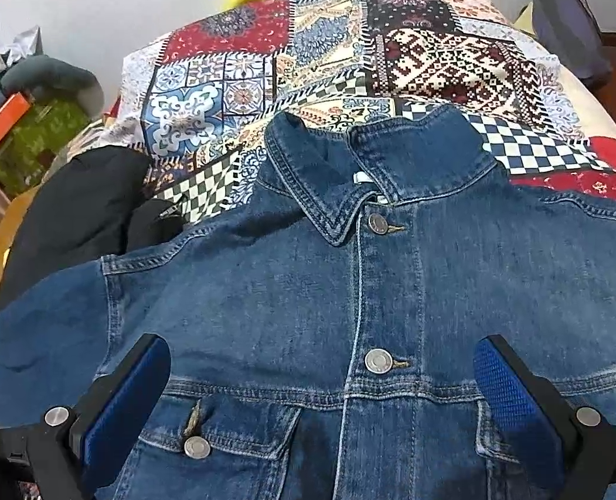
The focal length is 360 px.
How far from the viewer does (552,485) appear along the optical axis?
0.054 meters

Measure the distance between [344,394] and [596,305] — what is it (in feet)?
0.563

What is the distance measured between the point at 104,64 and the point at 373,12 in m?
1.431

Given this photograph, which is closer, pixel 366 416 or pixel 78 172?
pixel 366 416

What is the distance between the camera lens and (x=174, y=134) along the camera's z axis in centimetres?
52.3

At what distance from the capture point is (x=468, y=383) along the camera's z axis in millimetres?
174

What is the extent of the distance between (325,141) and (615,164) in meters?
0.347

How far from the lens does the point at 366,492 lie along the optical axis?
0.147 metres

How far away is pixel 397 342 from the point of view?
0.199 m

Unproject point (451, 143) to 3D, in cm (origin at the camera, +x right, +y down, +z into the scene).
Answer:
(11.7, -8.6, 26.9)

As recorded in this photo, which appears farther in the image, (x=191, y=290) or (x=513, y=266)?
(x=191, y=290)

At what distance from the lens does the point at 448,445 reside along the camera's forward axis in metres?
0.153

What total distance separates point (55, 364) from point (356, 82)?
0.468 m

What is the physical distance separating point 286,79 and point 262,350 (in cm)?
46.0

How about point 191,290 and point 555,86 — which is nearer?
point 191,290

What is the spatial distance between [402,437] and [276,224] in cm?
17.8

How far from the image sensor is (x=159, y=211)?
0.364m

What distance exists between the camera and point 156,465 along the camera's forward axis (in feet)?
0.597

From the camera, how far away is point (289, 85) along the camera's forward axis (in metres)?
0.505

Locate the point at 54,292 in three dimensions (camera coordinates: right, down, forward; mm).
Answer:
(-244, 42, 284)

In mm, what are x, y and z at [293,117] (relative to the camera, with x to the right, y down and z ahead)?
(-12, -106, 277)

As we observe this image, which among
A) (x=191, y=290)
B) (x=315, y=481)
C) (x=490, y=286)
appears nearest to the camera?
(x=315, y=481)

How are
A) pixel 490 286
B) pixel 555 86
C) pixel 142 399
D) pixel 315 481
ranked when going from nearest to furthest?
1. pixel 142 399
2. pixel 315 481
3. pixel 490 286
4. pixel 555 86
